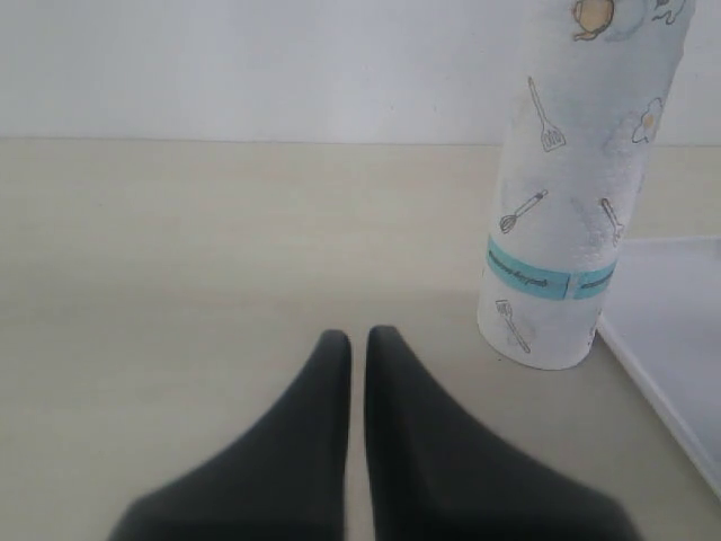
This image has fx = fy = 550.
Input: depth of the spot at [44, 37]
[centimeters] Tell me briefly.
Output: In this image, the depth of the spot at [44, 37] is roughly 59.1cm.
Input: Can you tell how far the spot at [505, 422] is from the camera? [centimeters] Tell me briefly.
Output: Looking through the camera, the spot at [505, 422] is about 32.3cm away.
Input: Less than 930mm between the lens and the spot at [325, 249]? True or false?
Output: True
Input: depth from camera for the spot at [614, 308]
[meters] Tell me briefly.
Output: Measured from the camera, the spot at [614, 308] is 0.411m away.
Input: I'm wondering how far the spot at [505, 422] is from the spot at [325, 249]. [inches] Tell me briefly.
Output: The distance separating the spot at [325, 249] and the spot at [505, 422] is roughly 8.2in.
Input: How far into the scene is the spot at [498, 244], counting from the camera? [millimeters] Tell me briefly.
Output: From the viewpoint of this photo, the spot at [498, 244] is 347mm away.
